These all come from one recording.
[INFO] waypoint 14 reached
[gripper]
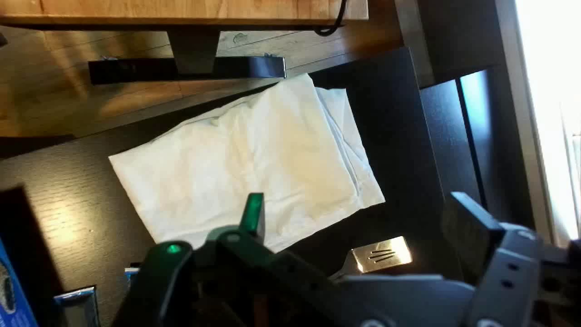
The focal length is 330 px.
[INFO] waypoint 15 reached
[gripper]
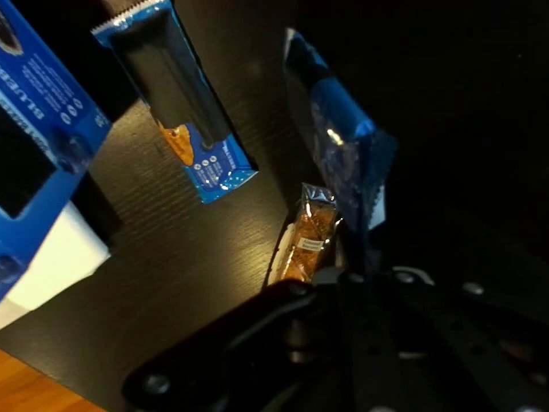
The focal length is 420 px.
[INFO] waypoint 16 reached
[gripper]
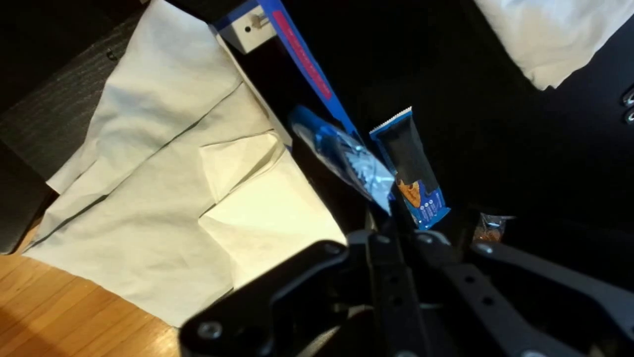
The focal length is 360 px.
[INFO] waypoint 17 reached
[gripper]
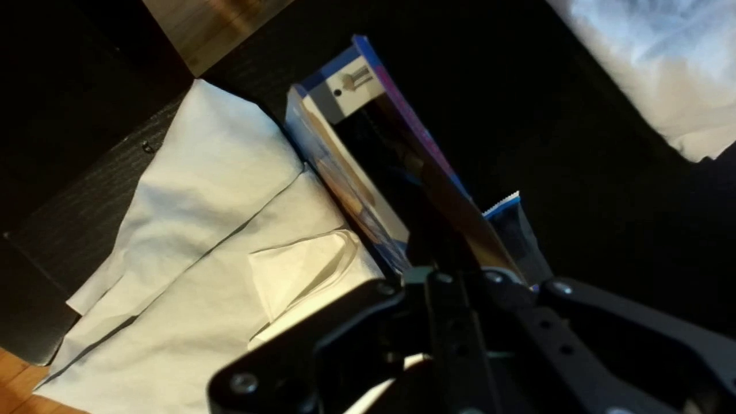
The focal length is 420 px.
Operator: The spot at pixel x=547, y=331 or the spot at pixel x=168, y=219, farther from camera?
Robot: spot at pixel x=168, y=219
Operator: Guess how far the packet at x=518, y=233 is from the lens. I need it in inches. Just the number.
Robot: 13.6
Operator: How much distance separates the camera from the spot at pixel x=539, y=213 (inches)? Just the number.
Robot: 13.8
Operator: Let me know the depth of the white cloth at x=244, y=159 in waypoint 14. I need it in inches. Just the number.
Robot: 21.0
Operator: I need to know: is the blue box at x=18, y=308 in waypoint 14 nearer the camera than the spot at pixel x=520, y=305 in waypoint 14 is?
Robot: No
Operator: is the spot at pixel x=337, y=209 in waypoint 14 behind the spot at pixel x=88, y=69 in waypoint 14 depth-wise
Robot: No
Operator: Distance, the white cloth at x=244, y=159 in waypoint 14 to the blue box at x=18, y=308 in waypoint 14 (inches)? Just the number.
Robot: 14.5
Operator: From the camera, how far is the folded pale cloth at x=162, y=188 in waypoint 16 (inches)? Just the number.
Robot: 12.9
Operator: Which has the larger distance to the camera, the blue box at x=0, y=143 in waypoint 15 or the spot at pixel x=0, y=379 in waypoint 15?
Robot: spot at pixel x=0, y=379 in waypoint 15
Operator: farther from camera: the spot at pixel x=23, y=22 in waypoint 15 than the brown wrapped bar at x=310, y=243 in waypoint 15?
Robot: No
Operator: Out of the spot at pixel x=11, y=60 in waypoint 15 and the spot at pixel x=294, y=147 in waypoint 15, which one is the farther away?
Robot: spot at pixel x=294, y=147 in waypoint 15
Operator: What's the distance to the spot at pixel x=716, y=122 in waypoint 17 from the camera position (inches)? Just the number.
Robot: 12.7
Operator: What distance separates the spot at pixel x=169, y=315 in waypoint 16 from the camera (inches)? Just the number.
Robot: 14.7
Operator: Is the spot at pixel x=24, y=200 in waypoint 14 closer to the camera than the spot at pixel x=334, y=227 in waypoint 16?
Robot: No
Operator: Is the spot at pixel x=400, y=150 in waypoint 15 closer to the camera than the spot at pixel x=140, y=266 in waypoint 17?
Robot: No
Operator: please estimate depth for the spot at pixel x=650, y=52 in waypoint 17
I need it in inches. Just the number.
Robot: 12.4
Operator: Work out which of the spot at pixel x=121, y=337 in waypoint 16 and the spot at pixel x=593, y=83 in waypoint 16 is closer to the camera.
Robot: spot at pixel x=593, y=83 in waypoint 16
